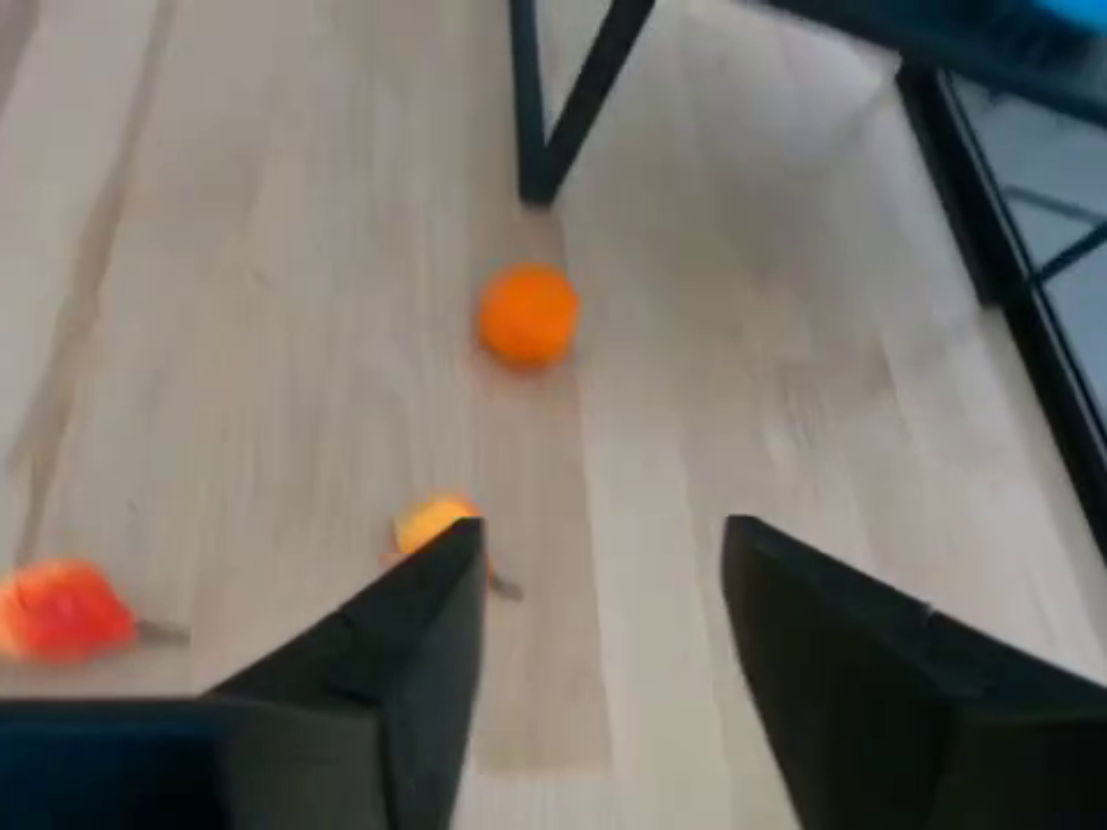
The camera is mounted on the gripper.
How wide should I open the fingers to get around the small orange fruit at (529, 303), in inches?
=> 1.6 inches
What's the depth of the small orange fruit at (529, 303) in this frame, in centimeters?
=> 29.9 centimeters
